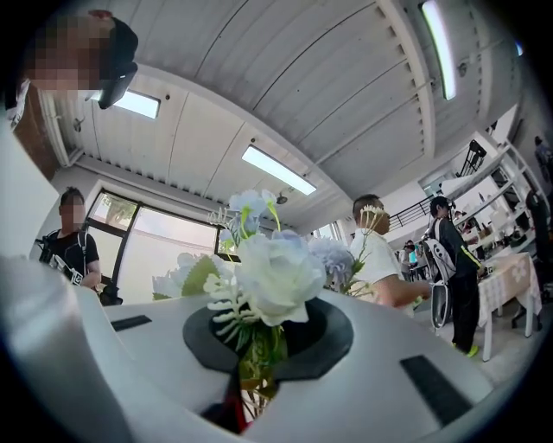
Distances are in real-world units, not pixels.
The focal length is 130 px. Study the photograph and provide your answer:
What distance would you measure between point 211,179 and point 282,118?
4.935 ft

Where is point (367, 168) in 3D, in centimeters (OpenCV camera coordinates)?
(173.7, -91.7, 202.6)

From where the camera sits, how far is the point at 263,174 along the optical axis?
6.938 feet

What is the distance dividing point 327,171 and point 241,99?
66.72 inches

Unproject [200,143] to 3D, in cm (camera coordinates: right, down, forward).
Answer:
(-98.8, -101.9, 150.9)

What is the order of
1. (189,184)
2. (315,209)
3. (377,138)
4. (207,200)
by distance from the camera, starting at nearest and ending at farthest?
1. (377,138)
2. (189,184)
3. (207,200)
4. (315,209)

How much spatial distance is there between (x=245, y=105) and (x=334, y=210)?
9.100 ft

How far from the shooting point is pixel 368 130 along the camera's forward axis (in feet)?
4.676

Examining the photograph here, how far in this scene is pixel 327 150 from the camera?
176.9cm

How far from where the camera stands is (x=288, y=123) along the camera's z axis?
1.419m

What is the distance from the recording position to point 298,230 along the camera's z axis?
3.913 metres

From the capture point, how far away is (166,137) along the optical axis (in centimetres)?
131.7

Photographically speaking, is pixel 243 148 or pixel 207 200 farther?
pixel 207 200

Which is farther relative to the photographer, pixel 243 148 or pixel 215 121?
pixel 243 148

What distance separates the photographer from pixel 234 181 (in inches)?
86.35

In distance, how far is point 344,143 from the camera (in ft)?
5.264

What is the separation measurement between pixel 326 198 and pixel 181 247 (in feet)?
10.633
